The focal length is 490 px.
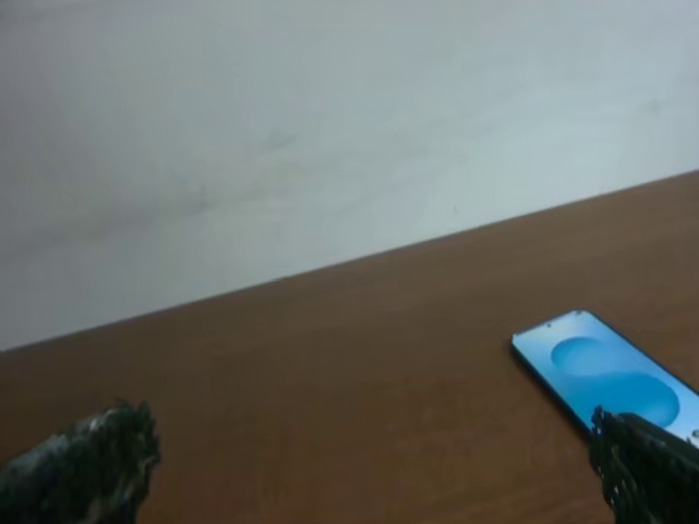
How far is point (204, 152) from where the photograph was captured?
22.61 inches

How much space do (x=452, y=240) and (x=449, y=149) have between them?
11.6cm

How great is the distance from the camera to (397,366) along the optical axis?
0.421 metres

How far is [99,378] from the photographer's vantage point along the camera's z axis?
548mm

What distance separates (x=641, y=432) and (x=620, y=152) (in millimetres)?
611

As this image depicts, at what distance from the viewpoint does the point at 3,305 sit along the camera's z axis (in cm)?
64.8

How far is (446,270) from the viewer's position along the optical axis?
550mm

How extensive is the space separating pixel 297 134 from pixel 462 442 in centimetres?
38.9

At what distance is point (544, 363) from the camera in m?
0.360

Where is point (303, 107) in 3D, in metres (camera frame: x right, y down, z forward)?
(-0.052, -0.176, 0.557)

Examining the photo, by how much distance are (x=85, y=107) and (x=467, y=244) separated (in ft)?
1.522

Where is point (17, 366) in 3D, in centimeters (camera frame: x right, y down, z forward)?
(-41.5, 13.2, 63.2)

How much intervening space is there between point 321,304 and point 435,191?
20.1 centimetres

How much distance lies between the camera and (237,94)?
0.550m

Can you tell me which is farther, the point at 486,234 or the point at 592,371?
the point at 486,234

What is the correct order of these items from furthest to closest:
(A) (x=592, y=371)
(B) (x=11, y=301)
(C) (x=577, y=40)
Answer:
(B) (x=11, y=301)
(C) (x=577, y=40)
(A) (x=592, y=371)

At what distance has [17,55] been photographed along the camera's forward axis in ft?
1.744

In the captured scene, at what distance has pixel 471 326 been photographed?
0.444 meters

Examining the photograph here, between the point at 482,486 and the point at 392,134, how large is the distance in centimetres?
40.3

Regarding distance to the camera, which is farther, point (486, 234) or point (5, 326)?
point (5, 326)

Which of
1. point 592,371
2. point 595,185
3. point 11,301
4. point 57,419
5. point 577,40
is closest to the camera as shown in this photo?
point 592,371

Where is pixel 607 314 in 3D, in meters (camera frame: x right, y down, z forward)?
(0.223, 0.046, 0.402)

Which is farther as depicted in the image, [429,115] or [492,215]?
[492,215]
